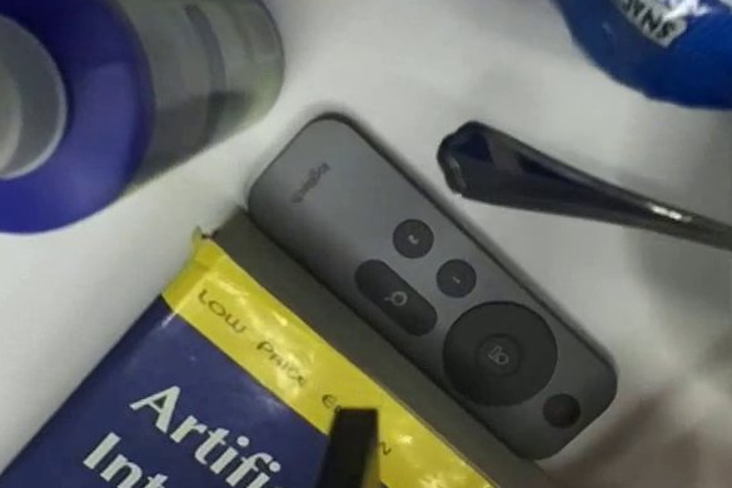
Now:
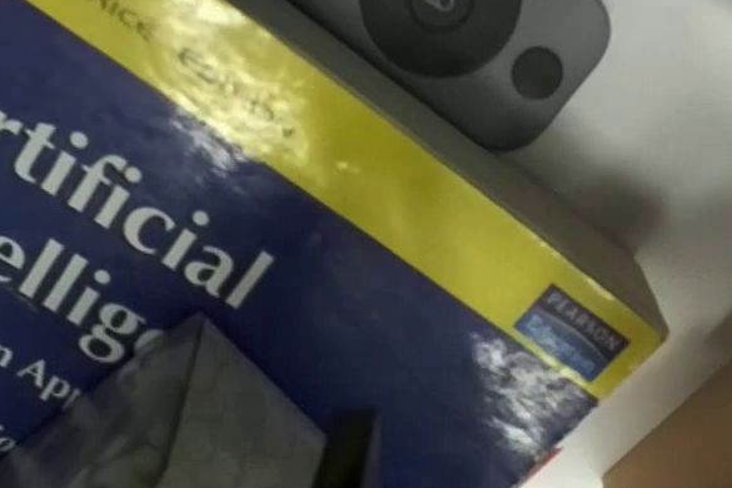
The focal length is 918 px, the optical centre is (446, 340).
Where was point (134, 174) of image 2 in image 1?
[275, 466]
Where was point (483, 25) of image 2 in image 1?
[527, 376]
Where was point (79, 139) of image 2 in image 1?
[243, 440]
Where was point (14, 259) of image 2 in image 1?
out of view
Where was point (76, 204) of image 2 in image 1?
[231, 481]
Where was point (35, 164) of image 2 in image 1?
[209, 453]
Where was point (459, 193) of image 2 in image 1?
out of view
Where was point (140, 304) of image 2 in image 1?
out of view
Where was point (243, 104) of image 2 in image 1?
hidden
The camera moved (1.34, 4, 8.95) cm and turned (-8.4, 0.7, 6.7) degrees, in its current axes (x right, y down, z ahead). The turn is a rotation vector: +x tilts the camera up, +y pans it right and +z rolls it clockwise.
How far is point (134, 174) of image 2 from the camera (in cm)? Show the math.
Match in image 1: (275, 466)
Lens distortion: small
Without the rotation = (275, 466) rotated by (8.4, -0.7, -6.7) degrees = (273, 351)
Parallax in y = 351 - 174 = 177 px
Pixels from centre = 351 - 340 = 11 px
Depth = (focal length * move down - pixels from centre * move ahead) / parallax = (918 * 4 - 11 * 8.95) / 177 = (3672 - 98.45) / 177 = 3573.55 / 177 = 20.2 cm
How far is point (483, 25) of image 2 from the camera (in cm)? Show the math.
Match in image 1: (527, 376)
Lens distortion: small
Without the rotation = (527, 376) rotated by (8.4, -0.7, -6.7) degrees = (512, 232)
Parallax in y = 232 - 25 = 207 px
Pixels from centre = 232 - 340 = -108 px
Depth = (focal length * move down - pixels from centre * move ahead) / parallax = (918 * 4 - (-108) * 8.95) / 207 = (3672 - (-966.6)) / 207 = 4638.6 / 207 = 22.4 cm
